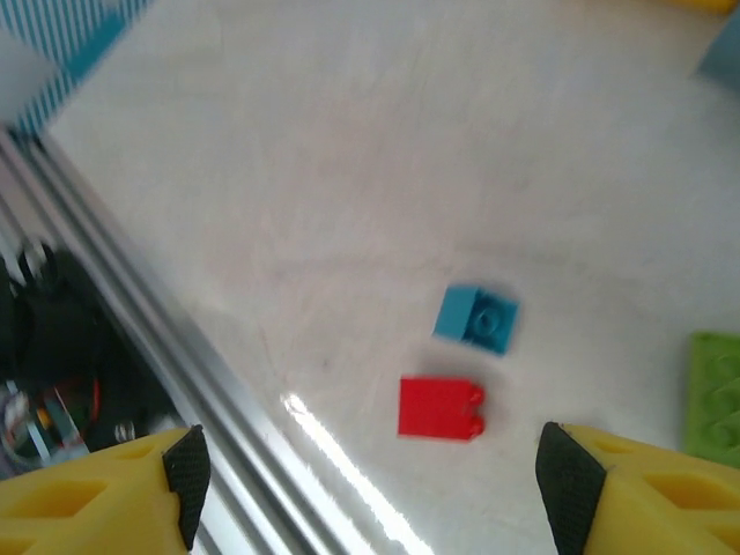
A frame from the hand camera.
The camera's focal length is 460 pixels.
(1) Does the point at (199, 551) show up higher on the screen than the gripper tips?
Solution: No.
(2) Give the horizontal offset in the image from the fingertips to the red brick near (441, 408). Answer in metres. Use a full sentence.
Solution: The left-right offset of the red brick near (441, 408) with respect to the end effector is 0.038 m right.
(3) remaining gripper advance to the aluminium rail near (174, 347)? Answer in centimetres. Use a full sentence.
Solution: For the fingertips to be even with the aluminium rail near (174, 347), the arm must advance 21.6 cm.
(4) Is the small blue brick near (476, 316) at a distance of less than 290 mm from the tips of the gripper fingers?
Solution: yes
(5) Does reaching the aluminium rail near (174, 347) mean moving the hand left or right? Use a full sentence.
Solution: From the hand's current position, the aluminium rail near (174, 347) is to the left.
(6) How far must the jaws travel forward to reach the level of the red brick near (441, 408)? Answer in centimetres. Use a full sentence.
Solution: Along the tool axis, the red brick near (441, 408) sits beyond the tool tip by 11.5 cm.
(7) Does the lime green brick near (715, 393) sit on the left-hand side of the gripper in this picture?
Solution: no
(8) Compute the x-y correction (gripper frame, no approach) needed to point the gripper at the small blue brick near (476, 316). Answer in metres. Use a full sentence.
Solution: In the end effector's frame, pointing the fingers straight at the small blue brick near (476, 316) calls for a shift of 0.060 m right and 0.057 m down.
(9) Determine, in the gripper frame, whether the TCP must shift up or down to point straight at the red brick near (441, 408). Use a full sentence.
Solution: To aim directly at the red brick near (441, 408), the end effector must shift, in its own frame, down.
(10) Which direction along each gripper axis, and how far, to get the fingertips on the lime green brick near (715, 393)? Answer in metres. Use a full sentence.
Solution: The fingertips will meet the lime green brick near (715, 393) after a gripper-frame move of 0.166 m right, 0.072 m down and 0.103 m forward.
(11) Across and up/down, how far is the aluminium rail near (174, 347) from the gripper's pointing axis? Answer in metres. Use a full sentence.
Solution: The in-plane displacement from the gripper axis to the aluminium rail near (174, 347) amounts to 0.147 m left and 0.125 m down.
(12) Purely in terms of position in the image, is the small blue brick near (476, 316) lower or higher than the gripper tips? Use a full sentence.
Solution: The small blue brick near (476, 316) is higher in the image.
